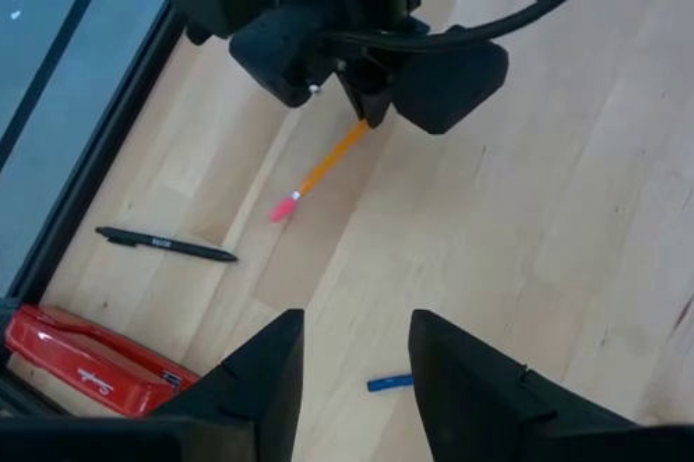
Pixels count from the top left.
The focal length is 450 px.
<question>If the orange pencil at (284, 208) were moved to the other side of the black pen at (126, 237), which way would it travel in the picture, right or left?
(A) right
(B) left</question>
<answer>B</answer>
<question>Moving the center of a region of interest from the black pen at (126, 237) over to the orange pencil at (284, 208), is the horizontal move to the right or left?
(A) left
(B) right</question>
<answer>B</answer>
